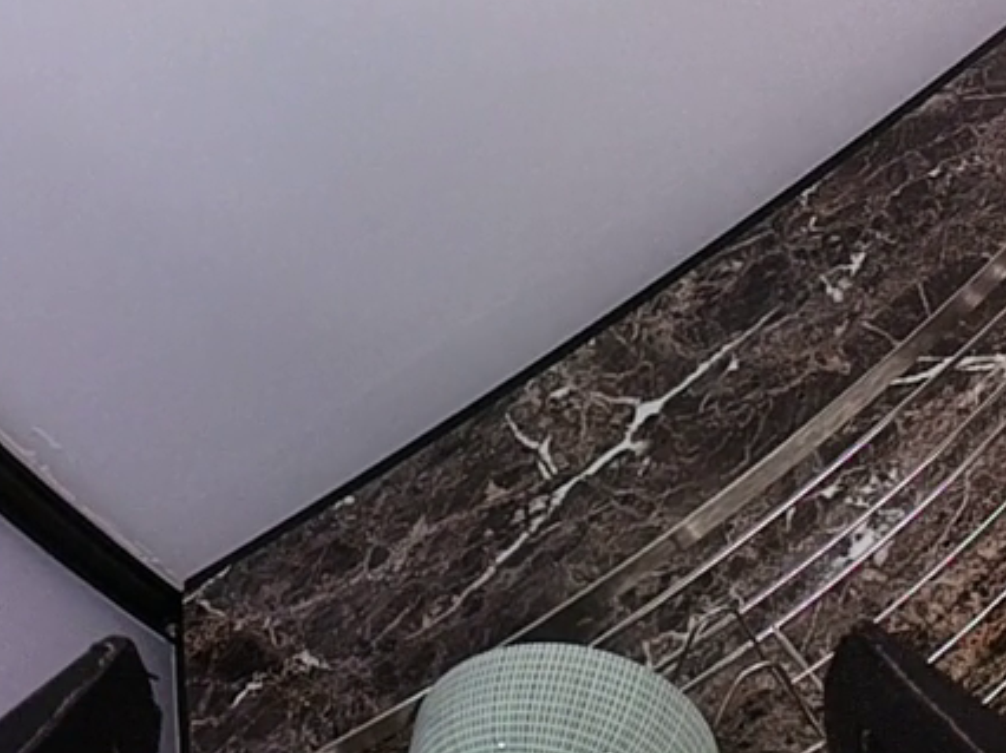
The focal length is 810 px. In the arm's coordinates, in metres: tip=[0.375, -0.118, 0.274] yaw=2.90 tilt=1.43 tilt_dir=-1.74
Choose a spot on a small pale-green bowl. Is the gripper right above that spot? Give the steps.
Small pale-green bowl: pixel (563, 740)
Going straight down, the gripper lands: below the picture
Error right in the picture ≈ -0.045 m
Error up in the picture ≈ 0.052 m
Picture right, in the arm's axes = (cos(yaw), sin(yaw)) = (cos(2.90), sin(2.90)) = (-0.971, 0.239)
Picture up, in the arm's axes = (-sin(yaw), cos(yaw)) = (-0.239, -0.971)
Move = error right · picture right + error up · picture up = -0.045 · (-0.971, 0.239) + 0.052 · (-0.239, -0.971) = (0.031, -0.061) m
New position = tip + move = (0.375, -0.118) + (0.031, -0.061) = (0.406, -0.179) m
Distance to move = √(0.031² + (-0.061)²) = 0.068 m
Lined up (within 0.02 m)? 0.068 ≥ 0.02, so no
